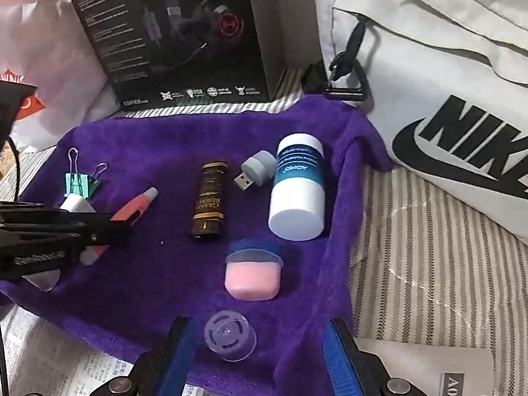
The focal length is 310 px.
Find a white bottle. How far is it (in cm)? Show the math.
Position in the image: (296, 200)
Edge pixels: (274, 186), (324, 187)
Apparent size = √((324 − 274)² + (187 − 186)²) = 50 px
Physical size ≈ 3.2 cm
Depth = focal length × physical size ÷ apparent size = 310 × 3.2 ÷ 50 = 19.8 cm
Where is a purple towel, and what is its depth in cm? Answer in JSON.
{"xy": [120, 304], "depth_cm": 21.1}
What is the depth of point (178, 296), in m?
0.206
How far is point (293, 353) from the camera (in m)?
0.148
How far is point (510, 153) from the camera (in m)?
0.139
